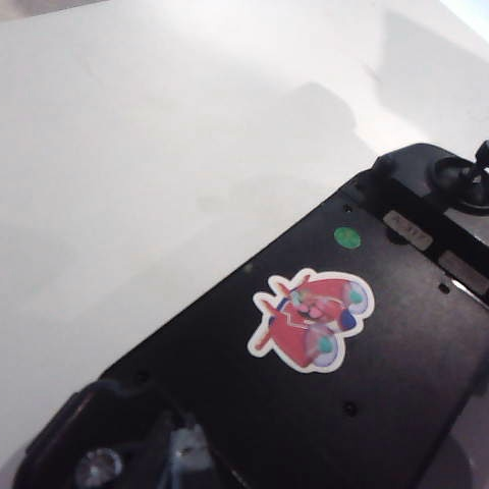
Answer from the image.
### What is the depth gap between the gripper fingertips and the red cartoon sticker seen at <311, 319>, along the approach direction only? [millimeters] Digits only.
57

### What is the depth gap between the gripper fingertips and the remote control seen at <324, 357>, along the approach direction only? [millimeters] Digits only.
46

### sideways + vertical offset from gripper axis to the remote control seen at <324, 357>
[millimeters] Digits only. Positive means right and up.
(41, -22)

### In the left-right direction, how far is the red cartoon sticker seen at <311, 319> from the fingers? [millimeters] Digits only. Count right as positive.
38

